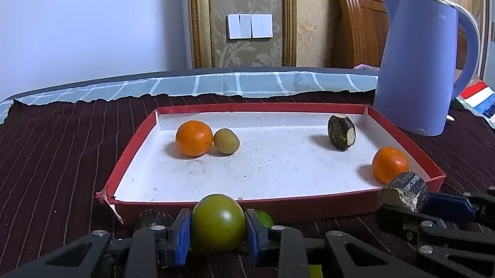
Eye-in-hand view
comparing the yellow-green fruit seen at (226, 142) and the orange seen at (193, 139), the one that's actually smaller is the yellow-green fruit.
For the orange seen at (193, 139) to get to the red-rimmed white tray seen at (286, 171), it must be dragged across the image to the right.
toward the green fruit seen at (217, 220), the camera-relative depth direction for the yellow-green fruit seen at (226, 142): closer
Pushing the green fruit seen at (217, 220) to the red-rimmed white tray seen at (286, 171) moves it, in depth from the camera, farther
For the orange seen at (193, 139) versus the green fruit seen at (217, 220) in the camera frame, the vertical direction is up.
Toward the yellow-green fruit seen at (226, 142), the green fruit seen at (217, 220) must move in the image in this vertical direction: up.
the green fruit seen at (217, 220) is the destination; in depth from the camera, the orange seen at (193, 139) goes closer
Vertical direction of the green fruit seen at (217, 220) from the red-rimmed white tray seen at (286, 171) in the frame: down
